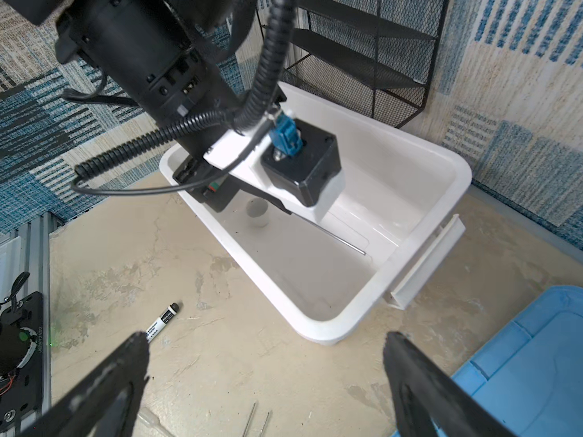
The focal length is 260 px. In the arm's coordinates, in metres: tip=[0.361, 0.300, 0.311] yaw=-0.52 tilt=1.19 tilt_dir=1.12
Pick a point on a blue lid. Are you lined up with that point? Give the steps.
Blue lid: pixel (564, 366)
Where the gripper would land if it went straight down: (310, 417)
Error right in the picture ≈ 0.280 m
Error up in the picture ≈ 0.034 m
Picture right, in the arm's axes = (cos(yaw), sin(yaw)) = (cos(-0.52), sin(-0.52)) = (0.868, -0.497)
Picture up, in the arm's axes = (-sin(yaw), cos(yaw)) = (0.497, 0.868)
Move = error right · picture right + error up · picture up = 0.280 · (0.868, -0.497) + 0.034 · (0.497, 0.868) = (0.260, -0.110) m
Goal = tip + move = (0.361, 0.300) + (0.260, -0.110) = (0.621, 0.190) m
Length of the move = √(0.260² + (-0.110)²) = 0.282 m
Lined up (within 0.02 m)? 0.282 ≥ 0.02, so no
